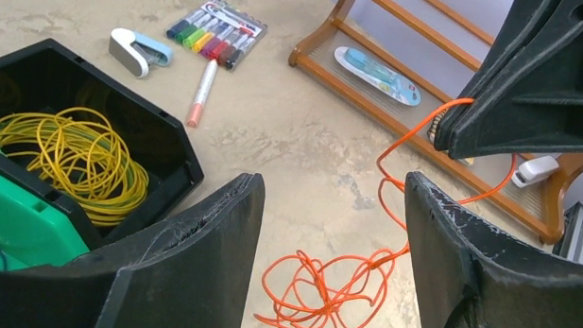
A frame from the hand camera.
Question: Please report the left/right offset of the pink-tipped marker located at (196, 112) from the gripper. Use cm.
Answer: 17.7 centimetres to the left

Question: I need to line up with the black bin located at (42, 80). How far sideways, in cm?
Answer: 27.9 centimetres to the left

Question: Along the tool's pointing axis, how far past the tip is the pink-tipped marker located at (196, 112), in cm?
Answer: 24.0 centimetres

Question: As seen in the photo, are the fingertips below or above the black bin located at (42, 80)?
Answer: Below

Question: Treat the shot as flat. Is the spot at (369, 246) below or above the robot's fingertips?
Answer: Below

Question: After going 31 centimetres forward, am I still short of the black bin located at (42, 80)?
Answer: No

